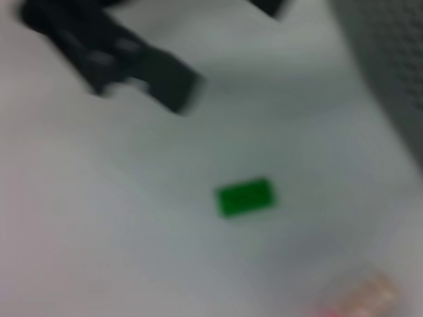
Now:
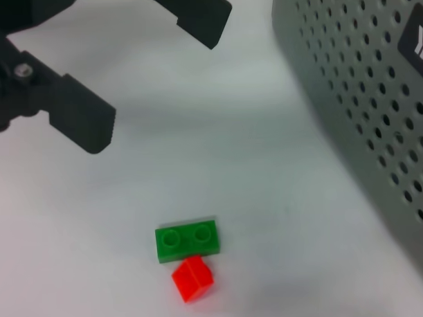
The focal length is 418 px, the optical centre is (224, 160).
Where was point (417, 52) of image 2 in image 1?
out of view
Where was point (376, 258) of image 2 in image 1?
[412, 198]
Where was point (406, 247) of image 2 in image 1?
out of view
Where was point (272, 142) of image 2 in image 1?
[317, 95]
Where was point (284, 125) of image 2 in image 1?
[329, 79]
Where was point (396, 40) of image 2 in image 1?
out of view
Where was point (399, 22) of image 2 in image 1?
out of view
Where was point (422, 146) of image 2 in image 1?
out of view
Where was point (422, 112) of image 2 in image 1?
out of view
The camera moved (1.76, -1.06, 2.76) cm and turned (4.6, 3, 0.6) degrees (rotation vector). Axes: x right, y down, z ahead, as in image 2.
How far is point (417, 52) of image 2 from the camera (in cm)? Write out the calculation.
Same point in image 1: out of view, so can't triangulate
Depth: about 15.8 cm
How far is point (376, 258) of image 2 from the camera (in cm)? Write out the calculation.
Same point in image 1: (412, 198)
Lens distortion: small
Without the rotation = (412, 198) rotated by (-4.6, -3, -0.6) degrees = (389, 229)
Disparity in y = 229 - 258 = -29 px
Pixels from centre = 229 - 160 = 69 px
Depth = (focal length * move down - pixels from centre * move ahead) / disparity = (418 * (-1.06) - 69 * 2.76) / (-29) = (-443.08 - 190.44) / (-29) = -633.52 / (-29) = 21.8 cm
